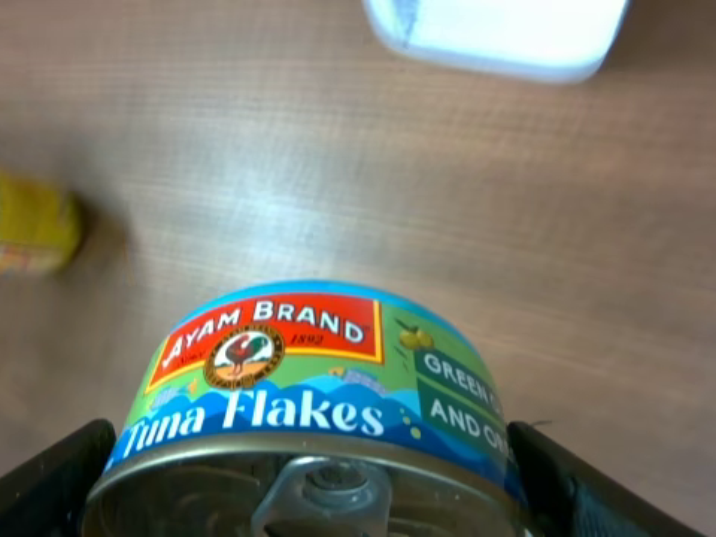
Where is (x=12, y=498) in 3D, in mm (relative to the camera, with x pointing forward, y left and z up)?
(59, 45, -30)

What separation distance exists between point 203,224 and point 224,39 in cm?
9.9

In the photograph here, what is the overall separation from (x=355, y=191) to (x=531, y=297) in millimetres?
86

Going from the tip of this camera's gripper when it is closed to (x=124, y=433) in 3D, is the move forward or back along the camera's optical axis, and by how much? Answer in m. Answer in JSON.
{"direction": "back", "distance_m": 0.022}

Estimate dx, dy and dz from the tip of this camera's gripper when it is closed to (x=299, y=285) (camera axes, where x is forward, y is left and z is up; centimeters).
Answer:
(-1.0, 0.0, 3.2)

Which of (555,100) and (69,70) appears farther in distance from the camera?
(69,70)

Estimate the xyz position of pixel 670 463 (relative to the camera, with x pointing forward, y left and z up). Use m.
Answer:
(0.176, -0.106, -0.067)

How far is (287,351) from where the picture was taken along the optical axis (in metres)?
0.071

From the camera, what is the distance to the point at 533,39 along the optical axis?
0.584 feet

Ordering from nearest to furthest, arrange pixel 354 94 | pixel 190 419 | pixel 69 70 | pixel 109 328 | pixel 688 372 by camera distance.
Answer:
pixel 190 419, pixel 688 372, pixel 354 94, pixel 109 328, pixel 69 70

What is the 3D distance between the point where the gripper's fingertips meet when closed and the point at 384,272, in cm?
12.5

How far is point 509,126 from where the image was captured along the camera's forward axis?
0.653 feet

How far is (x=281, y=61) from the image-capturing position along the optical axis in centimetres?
23.6

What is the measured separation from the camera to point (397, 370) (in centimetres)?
7.3

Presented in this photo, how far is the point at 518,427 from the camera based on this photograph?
0.303ft

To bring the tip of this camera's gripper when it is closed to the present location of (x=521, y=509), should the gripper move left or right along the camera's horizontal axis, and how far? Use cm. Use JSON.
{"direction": "right", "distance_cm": 3.4}

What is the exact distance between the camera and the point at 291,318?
77 mm

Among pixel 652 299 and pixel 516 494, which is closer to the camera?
pixel 516 494

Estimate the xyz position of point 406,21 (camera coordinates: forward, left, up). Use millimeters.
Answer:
(192, -19, 97)

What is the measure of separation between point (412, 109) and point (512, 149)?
0.046 meters

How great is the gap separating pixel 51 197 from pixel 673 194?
29.6 cm

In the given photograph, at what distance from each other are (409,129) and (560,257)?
0.081 meters

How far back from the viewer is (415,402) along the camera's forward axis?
2.74 inches

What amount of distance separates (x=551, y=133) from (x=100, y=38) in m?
0.265

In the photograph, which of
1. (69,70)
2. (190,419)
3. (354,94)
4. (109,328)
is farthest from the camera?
(69,70)

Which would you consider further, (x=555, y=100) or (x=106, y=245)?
(x=106, y=245)

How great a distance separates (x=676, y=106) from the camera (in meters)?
0.180
